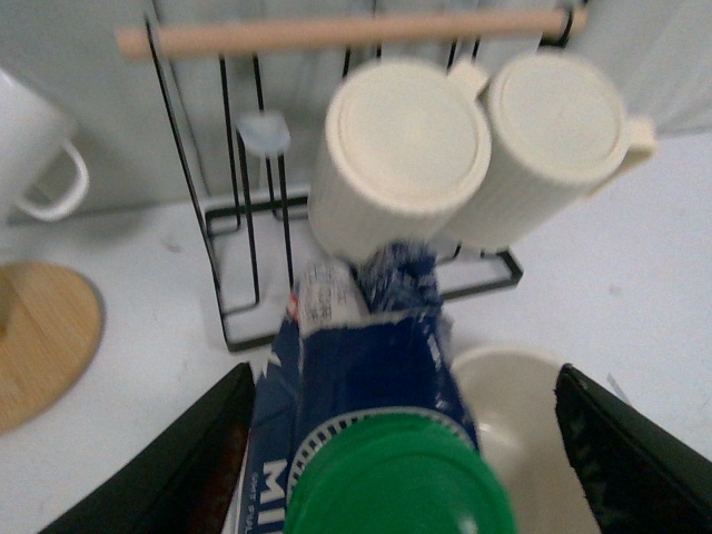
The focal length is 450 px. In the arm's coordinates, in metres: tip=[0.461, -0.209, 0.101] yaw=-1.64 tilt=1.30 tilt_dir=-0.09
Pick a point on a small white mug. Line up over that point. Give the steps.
Small white mug: at (32, 151)
Where the gripper would land: (394, 367)
Gap right in the picture ≈ -0.158 m
Gap up in the picture ≈ 0.129 m
Picture right, in the arm's axes = (cos(yaw), sin(yaw)) = (cos(-1.64), sin(-1.64)) = (-0.069, -0.998)
Picture up, in the arm's axes = (-sin(yaw), cos(yaw)) = (0.998, -0.069)
Move = gap right × picture right + gap up × picture up = -0.158 × (-0.069, -0.998) + 0.129 × (0.998, -0.069) = (0.140, 0.149) m
Goal = tip + move = (0.461, -0.209) + (0.140, 0.149) = (0.601, -0.060) m
Distance to move = √(0.140² + 0.149²) = 0.204 m
Lined up to begin with (within 0.02 m)? 0.204 ≥ 0.02, so no
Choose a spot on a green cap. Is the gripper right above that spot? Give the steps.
Green cap: at (391, 480)
Where the gripper would land: (394, 367)
Gap right in the picture ≈ -0.008 m
Gap up in the picture ≈ -0.036 m
Picture right, in the arm's axes = (cos(yaw), sin(yaw)) = (cos(-1.64), sin(-1.64)) = (-0.069, -0.998)
Picture up, in the arm's axes = (-sin(yaw), cos(yaw)) = (0.998, -0.069)
Move = gap right × picture right + gap up × picture up = -0.008 × (-0.069, -0.998) + (-0.036) × (0.998, -0.069) = (-0.035, 0.010) m
Goal = tip + move = (0.461, -0.209) + (-0.035, 0.010) = (0.426, -0.199) m
Distance to move = √((-0.035)² + 0.010²) = 0.036 m
Lined up (within 0.02 m)? 0.036 ≥ 0.02, so no
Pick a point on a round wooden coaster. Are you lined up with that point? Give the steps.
Round wooden coaster: at (39, 338)
Where the gripper would land: (394, 367)
Gap right in the picture ≈ -0.190 m
Gap up in the picture ≈ 0.106 m
Picture right, in the arm's axes = (cos(yaw), sin(yaw)) = (cos(-1.64), sin(-1.64)) = (-0.069, -0.998)
Picture up, in the arm's axes = (-sin(yaw), cos(yaw)) = (0.998, -0.069)
Move = gap right × picture right + gap up × picture up = -0.190 × (-0.069, -0.998) + 0.106 × (0.998, -0.069) = (0.119, 0.182) m
Goal = tip + move = (0.461, -0.209) + (0.119, 0.182) = (0.580, -0.027) m
Distance to move = √(0.119² + 0.182²) = 0.217 m
Lined up (within 0.02 m)? 0.217 ≥ 0.02, so no
